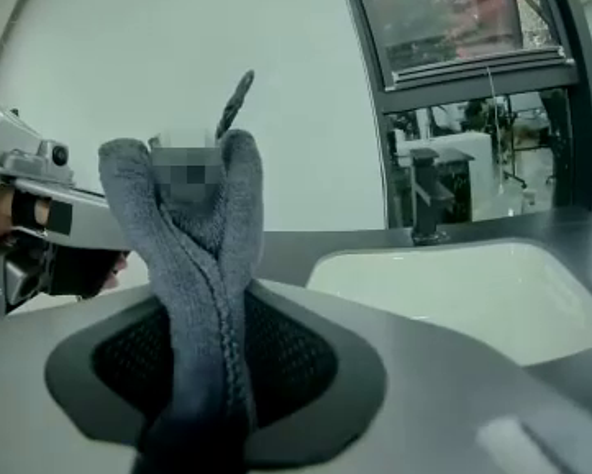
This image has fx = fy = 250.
Is the point at (297, 179) further away from the camera than the grey knitted cloth @ (191, 271)? True or false?
=> true
For the log: distance between the grey knitted cloth @ (191, 271) and the point at (343, 218)? Answer in m. Number only.
=> 0.429
Which sits closer to the camera, the point at (343, 218) or the point at (410, 27), in this frame?
=> point at (343, 218)
depth from camera for the point at (220, 56)
Answer in m. Number only.
=> 0.406
What's the distance between the point at (220, 56) and the point at (186, 328)? Answer in m. Number only.
=> 0.528
I want the one farther from the camera, the point at (241, 274) or the point at (59, 91).
=> point at (59, 91)
The point at (186, 328) — depth? Answer in m. Number only.
=> 0.084
distance from the point at (241, 274) to the point at (59, 91)? Answer in m. Number only.
=> 1.015
